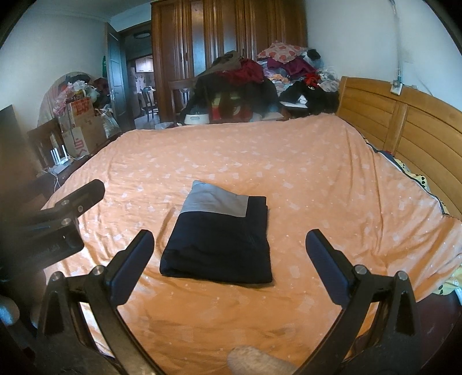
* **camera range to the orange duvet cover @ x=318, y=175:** 66.3 cm
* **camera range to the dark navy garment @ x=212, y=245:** 41.6 cm
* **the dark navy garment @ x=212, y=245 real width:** 25.2 cm
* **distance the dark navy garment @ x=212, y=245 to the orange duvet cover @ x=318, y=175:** 51.3 cm
